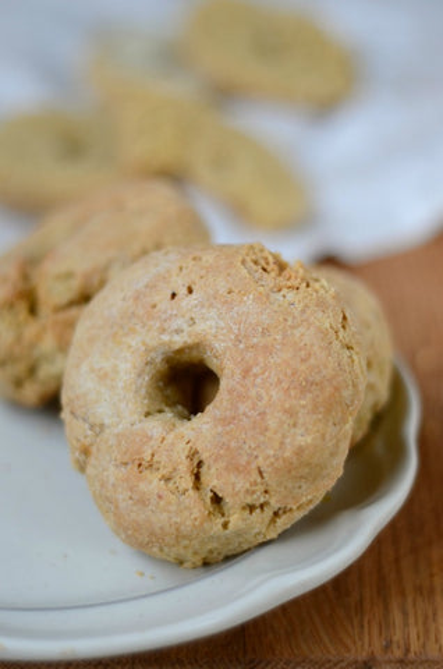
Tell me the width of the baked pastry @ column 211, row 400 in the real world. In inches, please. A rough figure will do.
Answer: Approximately 3 inches
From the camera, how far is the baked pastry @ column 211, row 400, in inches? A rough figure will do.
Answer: Approximately 14 inches
